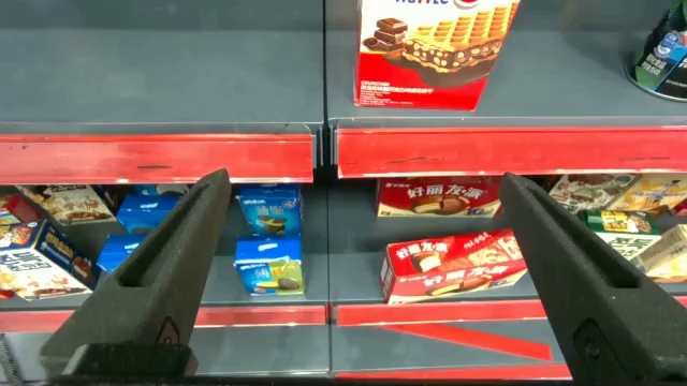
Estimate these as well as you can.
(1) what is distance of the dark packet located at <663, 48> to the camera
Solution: The depth is 28.7 centimeters.
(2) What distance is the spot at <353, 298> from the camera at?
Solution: About 61.5 centimeters from the camera.
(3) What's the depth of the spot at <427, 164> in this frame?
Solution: 28.9 centimeters from the camera.
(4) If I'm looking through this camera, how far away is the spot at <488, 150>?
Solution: That's 28.6 centimeters.
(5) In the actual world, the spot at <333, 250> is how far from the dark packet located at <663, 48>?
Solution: About 52.8 centimeters apart.
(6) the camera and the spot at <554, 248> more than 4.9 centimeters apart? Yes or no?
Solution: yes
